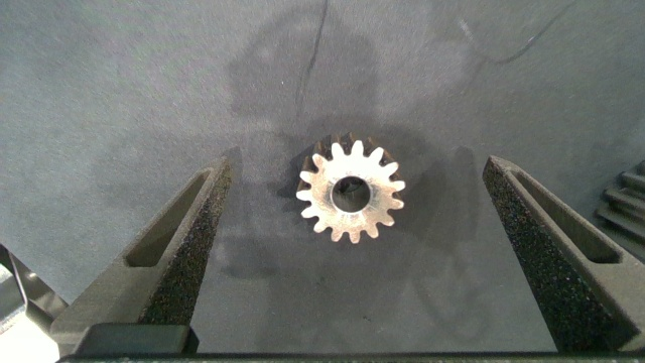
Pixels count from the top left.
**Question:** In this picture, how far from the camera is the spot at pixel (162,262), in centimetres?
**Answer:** Around 7.7 centimetres.

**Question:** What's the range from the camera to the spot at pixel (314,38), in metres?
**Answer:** About 0.131 metres.

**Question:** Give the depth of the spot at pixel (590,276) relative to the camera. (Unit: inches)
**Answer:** Around 2.8 inches.

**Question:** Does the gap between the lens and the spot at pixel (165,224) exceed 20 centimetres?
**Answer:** No

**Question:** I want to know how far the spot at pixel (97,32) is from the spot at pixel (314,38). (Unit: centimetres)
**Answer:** My estimate is 8.7 centimetres.

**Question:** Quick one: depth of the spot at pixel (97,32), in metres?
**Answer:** Its depth is about 0.129 metres.

